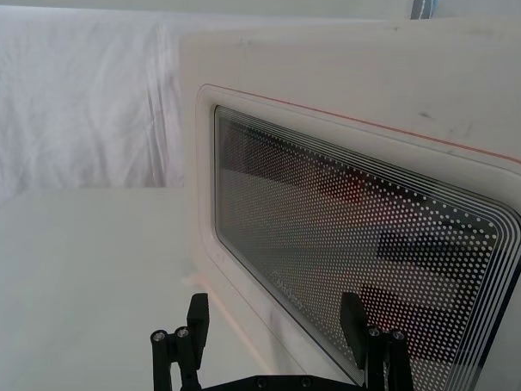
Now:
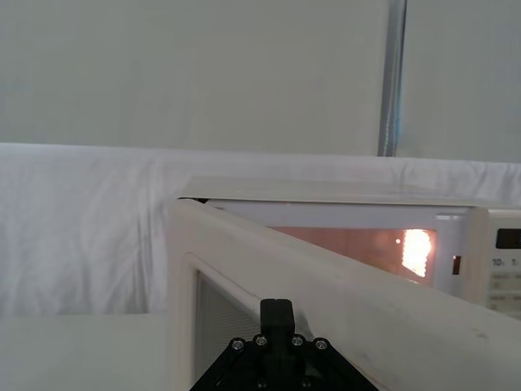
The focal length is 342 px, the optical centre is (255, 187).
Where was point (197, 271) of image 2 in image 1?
[214, 106]
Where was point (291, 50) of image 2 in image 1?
out of view
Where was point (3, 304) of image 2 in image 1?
[25, 179]
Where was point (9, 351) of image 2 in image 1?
[37, 215]
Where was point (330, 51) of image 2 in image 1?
out of view
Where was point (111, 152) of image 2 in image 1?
[112, 15]
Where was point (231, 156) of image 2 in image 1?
[246, 19]
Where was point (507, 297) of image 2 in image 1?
out of view
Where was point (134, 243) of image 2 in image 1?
[146, 118]
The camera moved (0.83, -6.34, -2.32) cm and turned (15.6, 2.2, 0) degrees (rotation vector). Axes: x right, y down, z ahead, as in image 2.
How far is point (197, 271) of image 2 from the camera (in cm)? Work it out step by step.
Same point in image 1: (214, 106)
Lens distortion: small
With the camera's turn undone = (214, 106) rotated by (-15.6, -2.2, 0) degrees = (202, 200)
Shift in y = 200 - 271 = -71 px
Pixels from centre = 200 - 187 = 13 px
Depth = (focal length × move down - pixels from centre × move ahead) / shift = (342 × (-6.34) - 13 × (-2.32)) / (-71) = (-2168.28 - (-30.16)) / (-71) = -2138.12 / (-71) = 30.1 cm
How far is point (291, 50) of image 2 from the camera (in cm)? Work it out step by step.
Same point in image 1: out of view, so can't triangulate
Estimated depth ≈ 92.9 cm
